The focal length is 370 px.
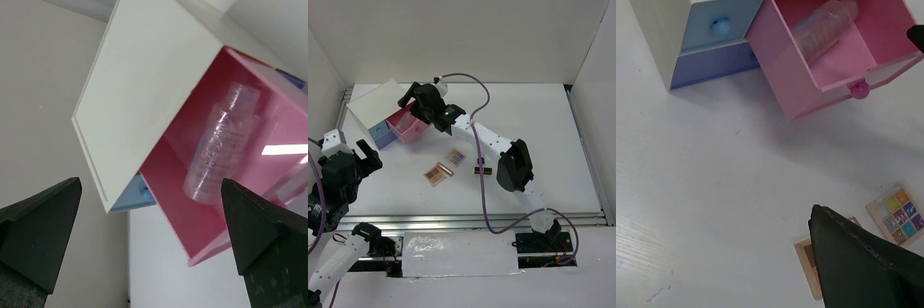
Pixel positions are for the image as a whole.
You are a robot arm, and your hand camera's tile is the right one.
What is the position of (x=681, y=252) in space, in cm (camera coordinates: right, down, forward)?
(-9.4, 10.6, 38.9)

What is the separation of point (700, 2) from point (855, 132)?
29.4 cm

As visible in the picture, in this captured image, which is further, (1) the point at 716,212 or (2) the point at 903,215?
(2) the point at 903,215

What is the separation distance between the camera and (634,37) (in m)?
0.45

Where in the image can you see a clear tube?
[825,22]

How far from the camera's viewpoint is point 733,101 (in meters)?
0.47

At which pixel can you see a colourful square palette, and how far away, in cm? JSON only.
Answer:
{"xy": [897, 215], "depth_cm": 50.5}

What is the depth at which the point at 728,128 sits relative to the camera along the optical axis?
17.98 inches

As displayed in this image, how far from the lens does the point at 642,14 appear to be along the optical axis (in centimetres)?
43.0

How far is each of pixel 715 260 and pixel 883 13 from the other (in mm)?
327

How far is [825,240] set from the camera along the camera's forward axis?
12.9 cm

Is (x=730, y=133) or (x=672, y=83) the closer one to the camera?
(x=672, y=83)

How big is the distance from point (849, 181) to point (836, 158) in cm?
3.4

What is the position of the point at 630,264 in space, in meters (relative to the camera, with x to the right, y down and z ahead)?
(-0.143, 0.114, 0.366)

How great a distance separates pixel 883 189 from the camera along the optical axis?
511 millimetres

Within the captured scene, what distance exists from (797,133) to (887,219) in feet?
0.52

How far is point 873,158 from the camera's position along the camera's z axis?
52.2 centimetres

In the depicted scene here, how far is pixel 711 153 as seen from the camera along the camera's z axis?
0.44 metres

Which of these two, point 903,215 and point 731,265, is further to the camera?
point 903,215
